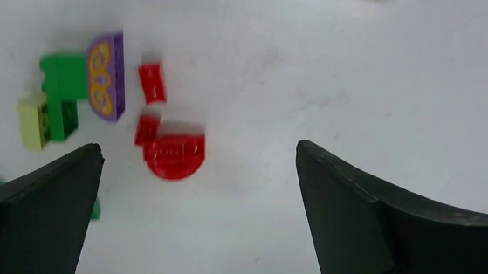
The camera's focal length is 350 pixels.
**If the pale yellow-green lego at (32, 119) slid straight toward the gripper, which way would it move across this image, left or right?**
right

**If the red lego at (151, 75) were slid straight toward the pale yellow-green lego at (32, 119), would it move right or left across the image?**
left

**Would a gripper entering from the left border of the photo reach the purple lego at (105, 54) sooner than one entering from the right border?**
yes

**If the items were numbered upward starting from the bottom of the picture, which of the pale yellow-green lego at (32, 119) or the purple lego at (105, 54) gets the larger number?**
the purple lego

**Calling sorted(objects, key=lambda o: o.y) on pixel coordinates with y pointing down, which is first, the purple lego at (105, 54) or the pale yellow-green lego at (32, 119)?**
the purple lego

